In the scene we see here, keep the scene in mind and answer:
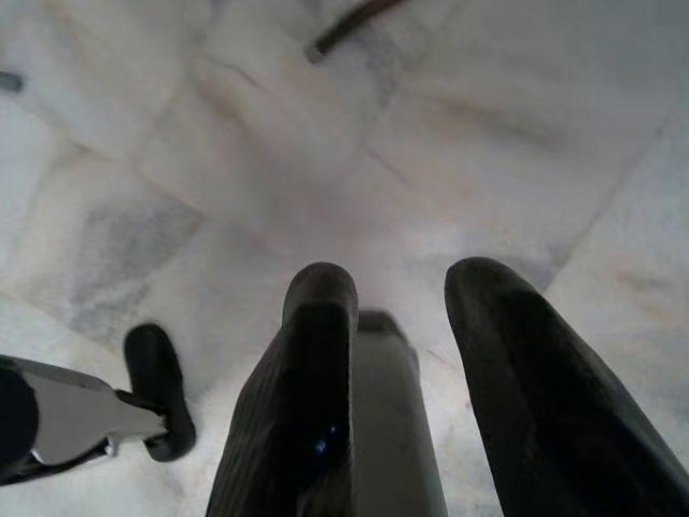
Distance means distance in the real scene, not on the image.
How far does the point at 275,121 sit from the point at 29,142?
0.37m

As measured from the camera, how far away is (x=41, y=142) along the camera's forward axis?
0.64m

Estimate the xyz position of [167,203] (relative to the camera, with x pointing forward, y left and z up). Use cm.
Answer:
(62.7, 25.9, 7.4)

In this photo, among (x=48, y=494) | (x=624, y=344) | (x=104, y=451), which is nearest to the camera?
(x=104, y=451)

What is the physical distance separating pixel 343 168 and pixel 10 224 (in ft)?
1.66

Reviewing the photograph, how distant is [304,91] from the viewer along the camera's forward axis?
0.61 meters

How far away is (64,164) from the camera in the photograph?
2.094 ft

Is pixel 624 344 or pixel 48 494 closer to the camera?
pixel 624 344

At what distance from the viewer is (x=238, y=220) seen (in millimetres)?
618

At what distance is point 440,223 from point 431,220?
1.4cm

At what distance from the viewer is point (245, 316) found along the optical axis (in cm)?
61.4

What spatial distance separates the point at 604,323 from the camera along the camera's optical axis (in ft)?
1.93

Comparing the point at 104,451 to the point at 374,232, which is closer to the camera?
the point at 104,451

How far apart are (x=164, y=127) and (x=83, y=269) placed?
24.0cm

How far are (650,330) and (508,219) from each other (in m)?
0.24

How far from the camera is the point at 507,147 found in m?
0.59

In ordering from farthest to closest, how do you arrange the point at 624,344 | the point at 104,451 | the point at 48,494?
the point at 48,494, the point at 624,344, the point at 104,451

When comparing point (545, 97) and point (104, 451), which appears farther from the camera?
point (545, 97)

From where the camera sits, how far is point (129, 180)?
632mm

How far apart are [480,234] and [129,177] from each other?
1.666ft

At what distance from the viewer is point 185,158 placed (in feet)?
2.06

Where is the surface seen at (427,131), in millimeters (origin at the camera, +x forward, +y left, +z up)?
(600, -113, 169)

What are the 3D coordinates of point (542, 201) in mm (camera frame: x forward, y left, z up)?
(591, -266, 72)
